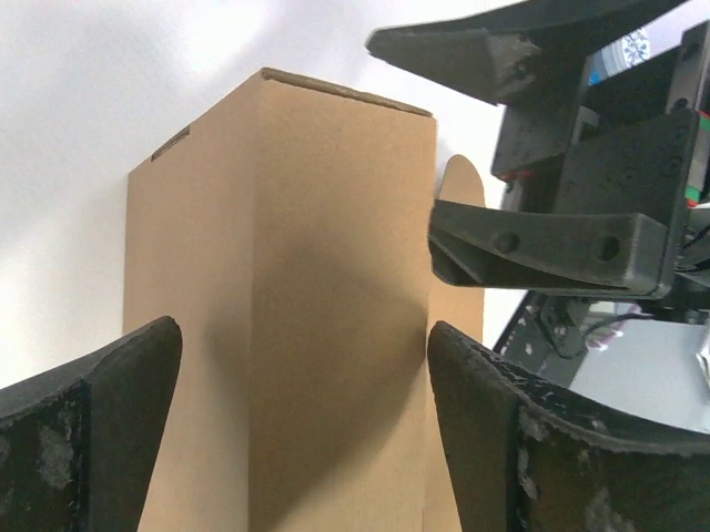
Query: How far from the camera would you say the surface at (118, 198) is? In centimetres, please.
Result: I'd estimate 25.8 centimetres.
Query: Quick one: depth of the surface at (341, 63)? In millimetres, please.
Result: Approximately 350 millimetres.
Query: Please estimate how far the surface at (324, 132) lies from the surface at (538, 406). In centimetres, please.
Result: My estimate is 8.4 centimetres.
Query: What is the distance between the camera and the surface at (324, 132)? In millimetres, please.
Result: About 128 millimetres from the camera.
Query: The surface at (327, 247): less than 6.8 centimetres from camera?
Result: No.
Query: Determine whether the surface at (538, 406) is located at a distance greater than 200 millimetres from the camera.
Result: No.
